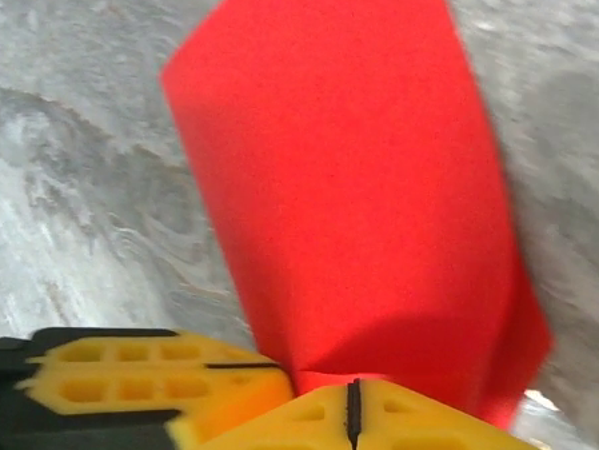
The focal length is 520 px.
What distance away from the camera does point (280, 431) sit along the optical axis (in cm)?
7.4

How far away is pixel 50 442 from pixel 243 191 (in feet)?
0.246

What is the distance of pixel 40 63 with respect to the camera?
0.866 feet

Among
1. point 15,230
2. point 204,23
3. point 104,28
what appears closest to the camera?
point 204,23

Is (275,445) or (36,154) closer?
(275,445)

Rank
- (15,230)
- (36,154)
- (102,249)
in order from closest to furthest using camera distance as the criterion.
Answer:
(102,249), (36,154), (15,230)

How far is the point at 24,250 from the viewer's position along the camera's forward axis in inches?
14.01

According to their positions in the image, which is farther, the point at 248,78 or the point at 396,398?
the point at 248,78

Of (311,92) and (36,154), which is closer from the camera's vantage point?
(311,92)

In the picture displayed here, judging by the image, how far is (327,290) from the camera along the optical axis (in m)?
0.130

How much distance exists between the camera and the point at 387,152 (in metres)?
0.107

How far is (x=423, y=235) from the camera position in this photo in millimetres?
104

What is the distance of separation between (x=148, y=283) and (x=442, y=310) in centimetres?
14.1

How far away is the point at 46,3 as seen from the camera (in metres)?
0.243

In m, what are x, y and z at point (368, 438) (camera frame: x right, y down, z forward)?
(0.009, 0.029, 0.070)

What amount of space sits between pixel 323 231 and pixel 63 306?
238 mm

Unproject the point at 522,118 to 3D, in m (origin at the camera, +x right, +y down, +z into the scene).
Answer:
(0.038, -0.018, 0.085)

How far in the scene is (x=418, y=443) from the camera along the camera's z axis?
0.071 m

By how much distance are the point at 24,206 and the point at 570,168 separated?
1.087ft

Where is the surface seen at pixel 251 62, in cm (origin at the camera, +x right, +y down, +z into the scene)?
(-1.2, -4.2, 13.5)

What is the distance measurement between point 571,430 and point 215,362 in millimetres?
91

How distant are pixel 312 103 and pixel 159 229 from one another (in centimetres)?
9.9

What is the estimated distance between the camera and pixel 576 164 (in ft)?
0.259
